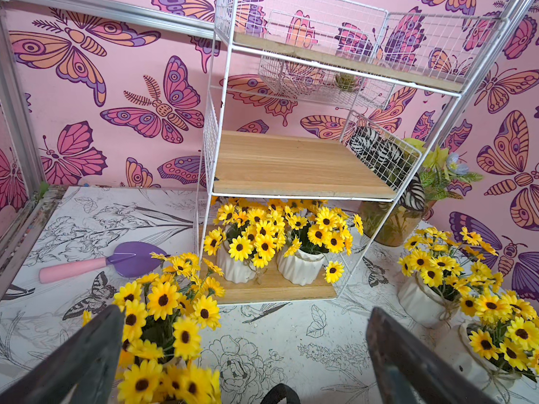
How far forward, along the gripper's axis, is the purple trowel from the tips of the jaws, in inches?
11.6 inches

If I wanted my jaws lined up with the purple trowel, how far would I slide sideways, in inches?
left by 8.6 inches

